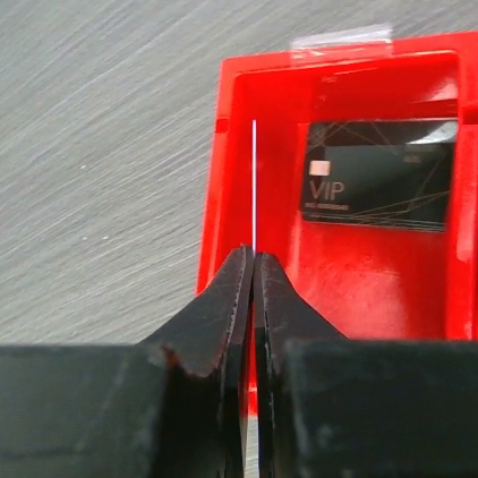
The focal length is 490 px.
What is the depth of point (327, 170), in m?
0.283
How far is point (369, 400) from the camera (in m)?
0.032
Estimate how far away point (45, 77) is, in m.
0.428
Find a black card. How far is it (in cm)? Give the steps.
Position in the image: (376, 182)
Edges: (374, 224), (382, 122)
Size in pixels = √((382 - 374)² + (224 - 122)²) = 102 px
Actual size ≈ 5.7 cm
Depth = focal length × actual size / size in pixels = 490 × 5.7 / 102 = 27.4 cm
